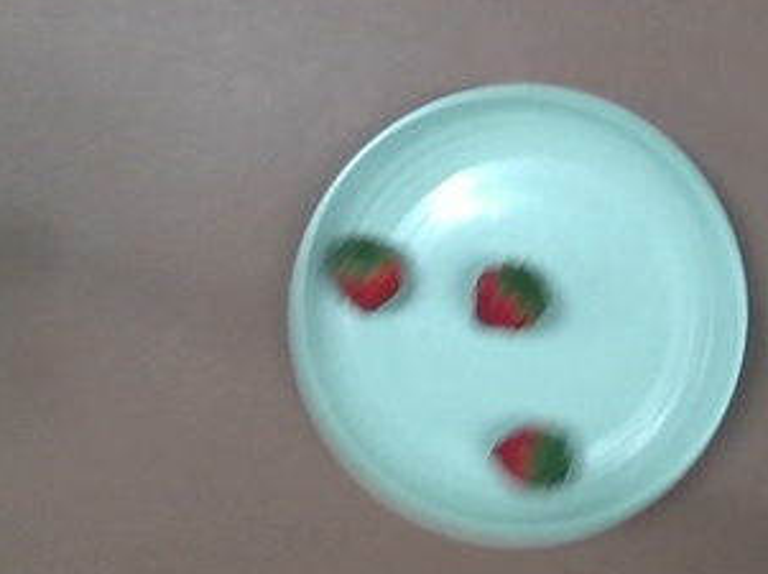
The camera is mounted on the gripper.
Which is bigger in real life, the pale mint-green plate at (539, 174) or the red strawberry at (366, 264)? the pale mint-green plate
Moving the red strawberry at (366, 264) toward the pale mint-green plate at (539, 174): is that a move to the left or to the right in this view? right
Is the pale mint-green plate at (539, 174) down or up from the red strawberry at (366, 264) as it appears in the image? up
